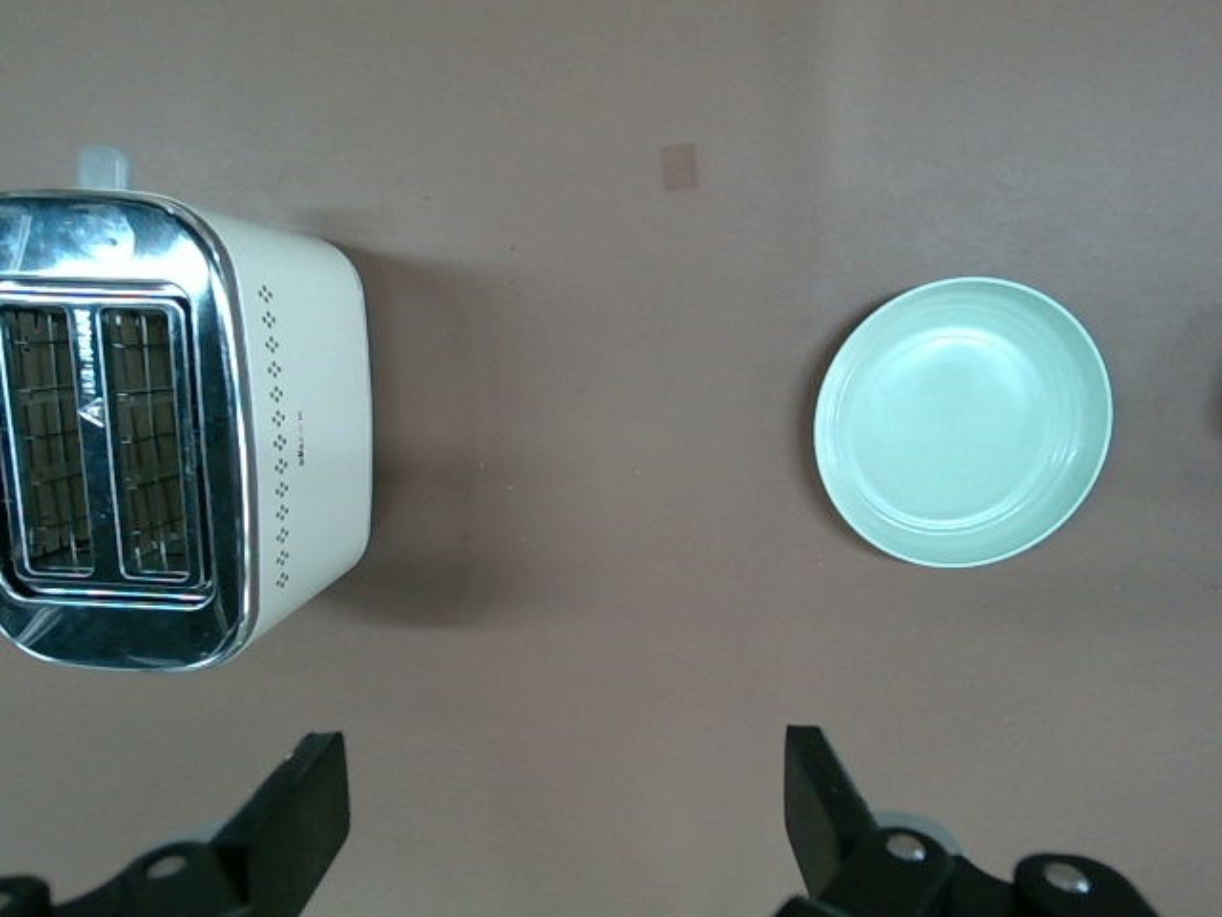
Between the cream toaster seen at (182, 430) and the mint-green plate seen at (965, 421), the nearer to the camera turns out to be the cream toaster.
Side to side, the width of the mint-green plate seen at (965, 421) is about 200 mm.
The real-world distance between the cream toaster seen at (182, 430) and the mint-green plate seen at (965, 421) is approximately 485 mm.
